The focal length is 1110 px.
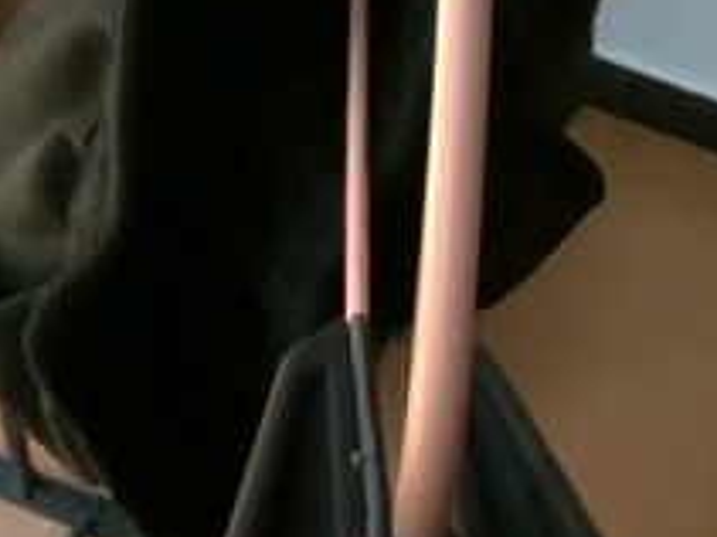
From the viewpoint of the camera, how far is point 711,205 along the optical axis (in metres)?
1.63

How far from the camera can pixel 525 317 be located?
4.805 ft

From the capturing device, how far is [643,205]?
1.61 meters

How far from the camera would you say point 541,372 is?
4.648 feet
